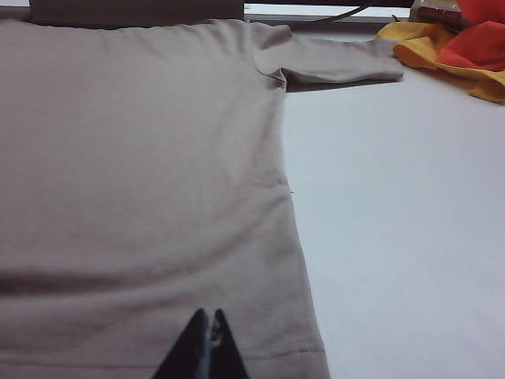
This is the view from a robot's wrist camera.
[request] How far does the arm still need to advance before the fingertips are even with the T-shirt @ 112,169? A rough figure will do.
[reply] approximately 24 centimetres
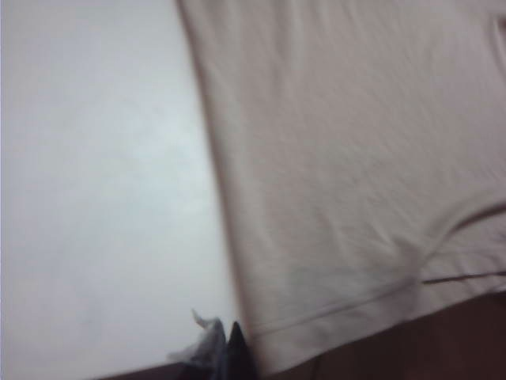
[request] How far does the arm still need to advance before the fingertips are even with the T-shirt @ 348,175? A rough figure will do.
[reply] approximately 20 centimetres
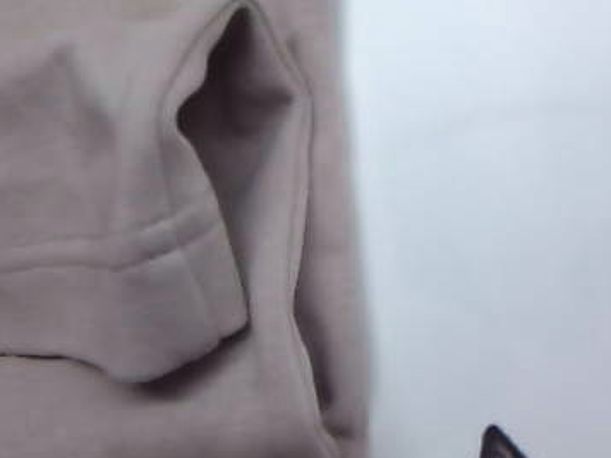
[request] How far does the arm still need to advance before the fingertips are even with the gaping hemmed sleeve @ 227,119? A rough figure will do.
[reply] approximately 8 centimetres
